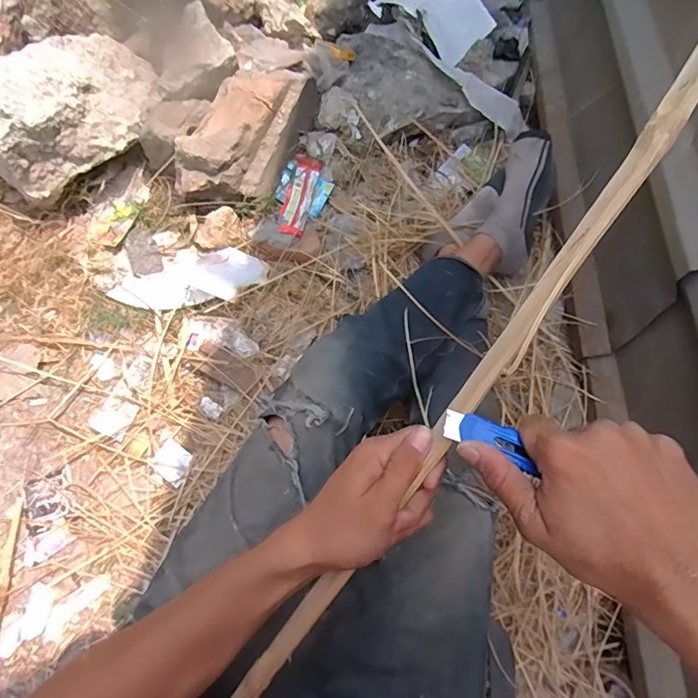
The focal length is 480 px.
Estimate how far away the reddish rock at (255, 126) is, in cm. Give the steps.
Opposite edges: (286, 69), (211, 196)
Actual size ~ 29.6 cm
Size in the image = sqrt((286 - 211)**2 + (196 - 69)**2) = 147 px
Distance = focal length * actual size / size in the image = 480 * 29.6 / 147 = 96.7 cm
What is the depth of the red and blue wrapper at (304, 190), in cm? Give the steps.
Opposite edges: (318, 160), (280, 232)
Actual size ~ 16.9 cm
Size in the image = sqrt((318 - 280)**2 + (232 - 160)**2) = 81 px
Distance = focal length * actual size / size in the image = 480 * 16.9 / 81 = 100.1 cm
